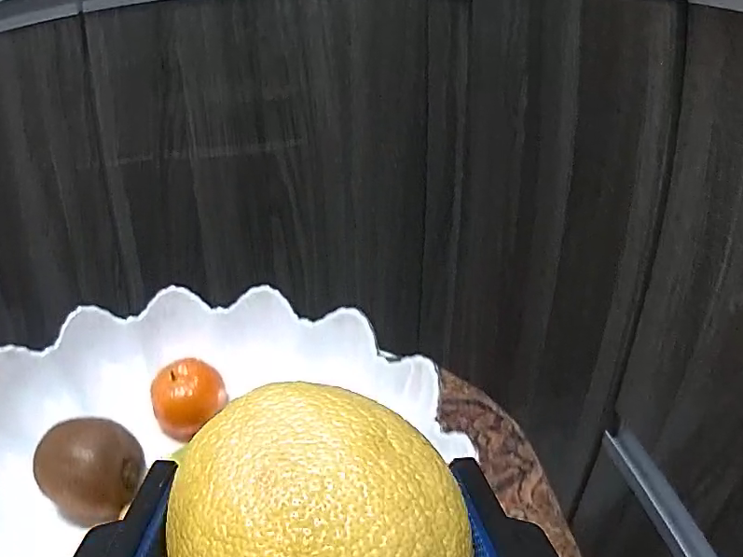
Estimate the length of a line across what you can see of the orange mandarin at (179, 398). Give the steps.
Physical span ≈ 4.7 cm
Edge pixels: (156, 421), (213, 367)
Apparent span = √((213 − 156)² + (421 − 367)²) = 79 px
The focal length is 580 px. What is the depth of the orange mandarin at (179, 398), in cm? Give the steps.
Distance = focal length × physical span / apparent span = 580 × 4.7 / 79 = 34.5 cm
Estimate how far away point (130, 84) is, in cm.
60.1
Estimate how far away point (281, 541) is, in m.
0.077
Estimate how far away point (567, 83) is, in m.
0.407
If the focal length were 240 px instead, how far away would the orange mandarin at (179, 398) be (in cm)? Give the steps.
Distance = focal length × physical span / apparent span = 240 × 4.7 / 79 = 14.3 cm
